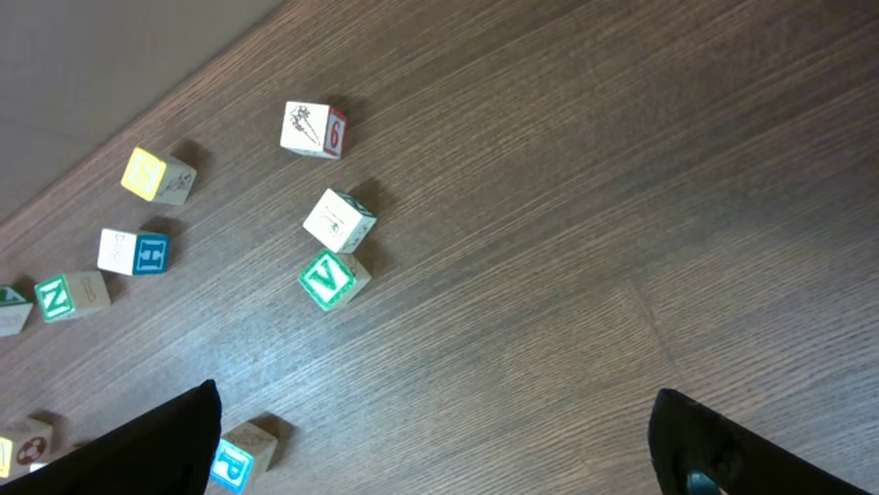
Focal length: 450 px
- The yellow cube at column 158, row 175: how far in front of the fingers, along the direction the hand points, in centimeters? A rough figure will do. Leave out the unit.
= 22
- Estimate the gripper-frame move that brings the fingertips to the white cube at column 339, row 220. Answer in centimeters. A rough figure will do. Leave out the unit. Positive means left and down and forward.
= (+6, +3, +19)
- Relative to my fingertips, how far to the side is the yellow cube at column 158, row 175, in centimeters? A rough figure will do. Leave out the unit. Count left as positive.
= +19
